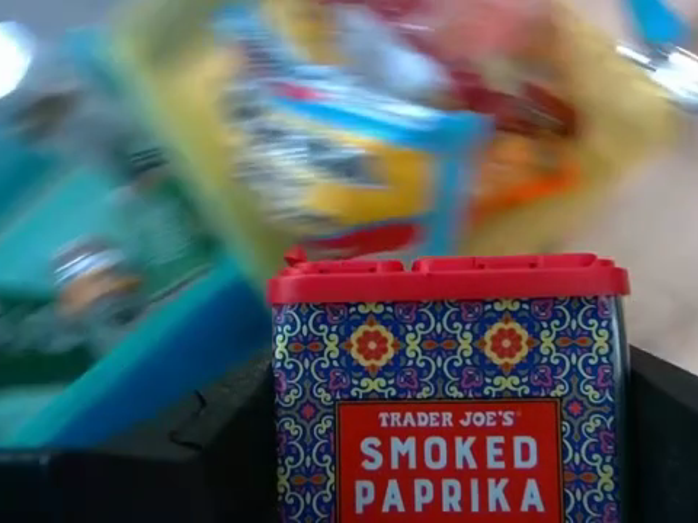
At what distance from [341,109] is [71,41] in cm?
21.1

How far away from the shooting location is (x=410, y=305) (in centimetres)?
7.5

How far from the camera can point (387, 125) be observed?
0.160 metres

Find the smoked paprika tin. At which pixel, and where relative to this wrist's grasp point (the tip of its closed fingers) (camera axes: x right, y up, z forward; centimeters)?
(447, 384), offset (-0.5, 0.1, -3.6)

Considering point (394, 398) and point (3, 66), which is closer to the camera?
point (394, 398)

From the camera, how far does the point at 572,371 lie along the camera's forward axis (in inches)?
2.77

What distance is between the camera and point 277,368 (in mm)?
78

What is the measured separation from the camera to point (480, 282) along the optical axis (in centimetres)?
7.3

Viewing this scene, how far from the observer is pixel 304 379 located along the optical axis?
0.251 feet

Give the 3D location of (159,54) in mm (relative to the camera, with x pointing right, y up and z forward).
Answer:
(-115, 127, 299)

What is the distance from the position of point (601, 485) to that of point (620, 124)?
18.9cm

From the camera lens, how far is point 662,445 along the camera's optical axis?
0.066 metres

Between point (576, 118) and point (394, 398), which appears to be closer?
point (394, 398)

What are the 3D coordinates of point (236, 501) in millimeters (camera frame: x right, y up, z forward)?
(-16, -34, 68)

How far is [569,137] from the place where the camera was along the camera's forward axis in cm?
22.2

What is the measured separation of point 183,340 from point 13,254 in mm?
194

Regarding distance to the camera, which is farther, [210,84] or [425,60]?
[210,84]

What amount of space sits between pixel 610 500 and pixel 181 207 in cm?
26.3
